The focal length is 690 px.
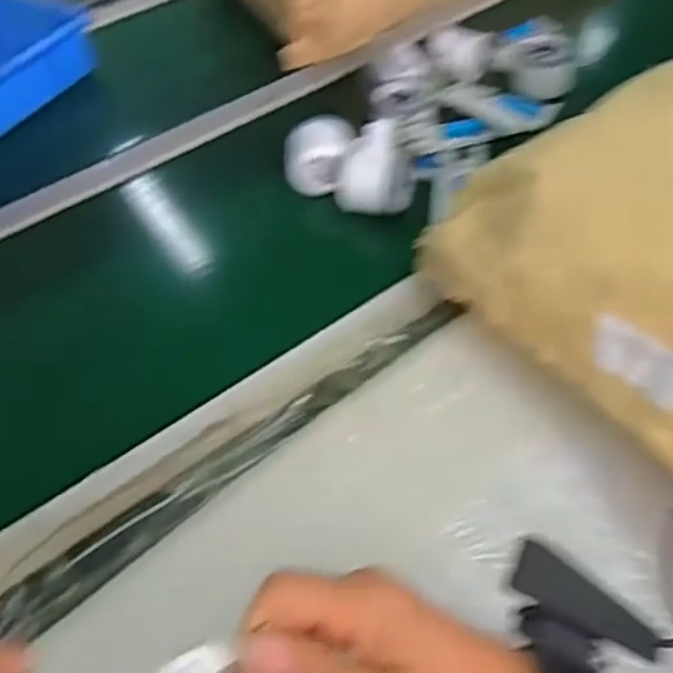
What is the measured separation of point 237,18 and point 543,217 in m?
0.691

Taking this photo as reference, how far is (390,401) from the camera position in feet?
1.698

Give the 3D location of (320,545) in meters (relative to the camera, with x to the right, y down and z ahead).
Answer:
(-0.010, 0.134, 0.465)

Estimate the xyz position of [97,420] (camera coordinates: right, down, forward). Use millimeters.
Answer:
(-254, 87, 763)

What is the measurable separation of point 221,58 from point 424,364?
646 mm

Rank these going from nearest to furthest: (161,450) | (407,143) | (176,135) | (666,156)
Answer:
(666,156), (161,450), (407,143), (176,135)

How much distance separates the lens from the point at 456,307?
0.544 meters

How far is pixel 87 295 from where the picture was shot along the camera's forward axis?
2.489ft

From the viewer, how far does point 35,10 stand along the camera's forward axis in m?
1.013

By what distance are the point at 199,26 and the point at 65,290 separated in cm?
44.4

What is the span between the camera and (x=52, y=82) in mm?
869

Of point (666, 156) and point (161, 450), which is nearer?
point (666, 156)

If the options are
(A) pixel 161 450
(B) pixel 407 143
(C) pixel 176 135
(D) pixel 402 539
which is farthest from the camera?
(C) pixel 176 135

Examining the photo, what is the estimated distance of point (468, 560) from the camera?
1.455 feet

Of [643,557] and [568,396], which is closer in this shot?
[643,557]

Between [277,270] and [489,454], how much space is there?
17.71 inches

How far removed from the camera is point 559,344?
1.488 feet

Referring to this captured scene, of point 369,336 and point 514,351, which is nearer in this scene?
point 514,351

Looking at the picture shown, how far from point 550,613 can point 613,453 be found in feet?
0.472

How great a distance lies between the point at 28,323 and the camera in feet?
2.369

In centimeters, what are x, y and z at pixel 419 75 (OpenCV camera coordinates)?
(8.6, -27.2, 69.8)

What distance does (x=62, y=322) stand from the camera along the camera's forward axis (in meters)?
0.744

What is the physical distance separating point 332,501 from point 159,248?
0.430 meters
